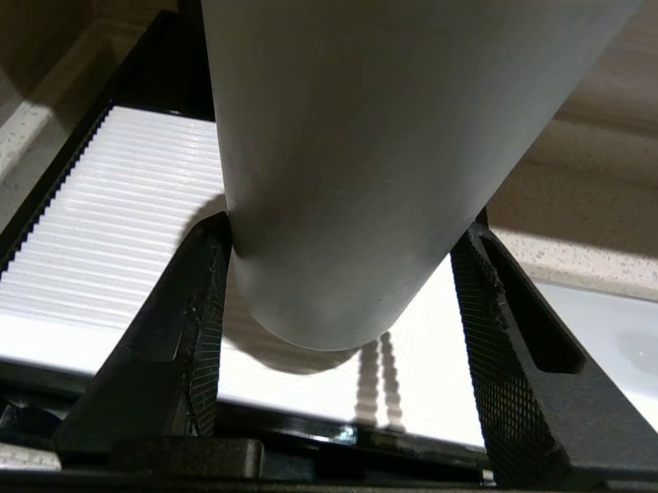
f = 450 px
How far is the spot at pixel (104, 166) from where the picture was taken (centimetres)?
21 cm or so.
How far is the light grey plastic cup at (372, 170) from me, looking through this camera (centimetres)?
Its depth is about 7 cm.
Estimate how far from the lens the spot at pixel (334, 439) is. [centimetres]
Roughly 15 cm.
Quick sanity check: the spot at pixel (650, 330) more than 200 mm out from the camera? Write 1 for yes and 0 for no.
1
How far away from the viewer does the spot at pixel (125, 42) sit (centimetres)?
Roughly 33 cm from the viewpoint.
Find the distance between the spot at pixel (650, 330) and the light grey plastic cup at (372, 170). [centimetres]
Around 36 cm.
